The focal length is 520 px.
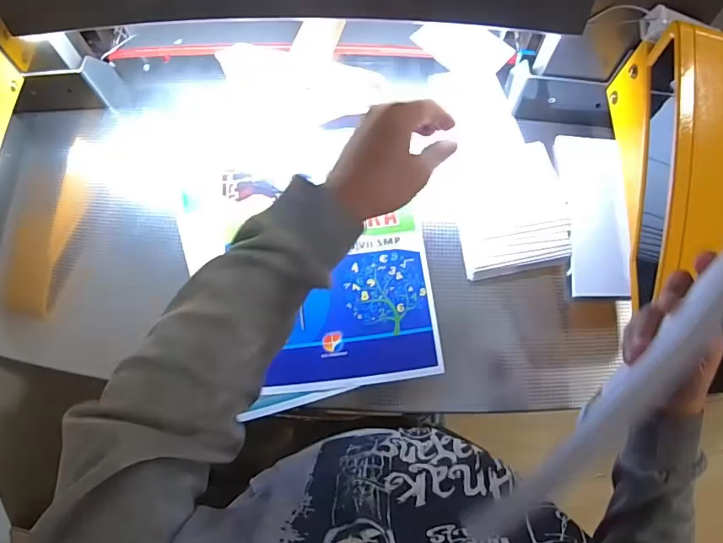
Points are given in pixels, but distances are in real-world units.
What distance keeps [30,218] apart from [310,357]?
0.445 m

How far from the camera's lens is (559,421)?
148.0 cm

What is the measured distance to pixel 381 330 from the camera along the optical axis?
1.672 feet

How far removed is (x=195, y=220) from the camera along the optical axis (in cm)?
53.3

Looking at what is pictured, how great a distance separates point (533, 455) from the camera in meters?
1.311

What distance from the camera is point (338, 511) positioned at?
0.301 m

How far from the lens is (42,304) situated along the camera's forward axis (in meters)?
0.608

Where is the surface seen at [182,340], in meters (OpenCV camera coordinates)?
(-0.121, 0.049, 0.336)

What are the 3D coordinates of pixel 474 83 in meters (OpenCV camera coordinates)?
(0.136, -0.220, 0.578)

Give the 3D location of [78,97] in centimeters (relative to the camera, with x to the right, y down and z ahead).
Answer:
(-36.0, -21.0, 56.1)

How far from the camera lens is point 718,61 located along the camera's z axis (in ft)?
1.118

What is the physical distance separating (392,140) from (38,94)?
478mm

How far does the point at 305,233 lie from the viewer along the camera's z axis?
1.162ft

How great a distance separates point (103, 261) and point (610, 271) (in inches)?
24.40

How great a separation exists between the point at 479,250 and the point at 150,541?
1.355ft

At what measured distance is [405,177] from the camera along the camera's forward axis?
0.390m
